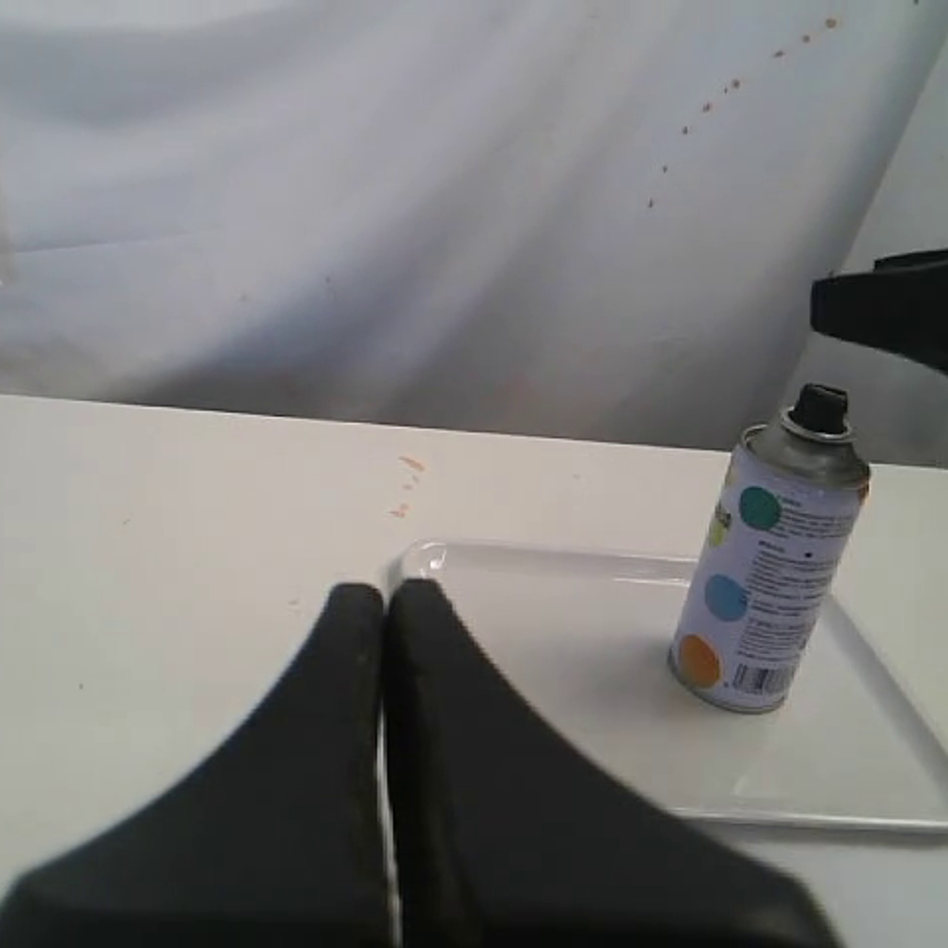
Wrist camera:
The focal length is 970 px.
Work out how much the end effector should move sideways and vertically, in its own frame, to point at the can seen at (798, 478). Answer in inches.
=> right 7.6 inches; down 4.3 inches
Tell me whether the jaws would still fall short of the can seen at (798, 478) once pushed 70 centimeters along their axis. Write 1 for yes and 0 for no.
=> 0
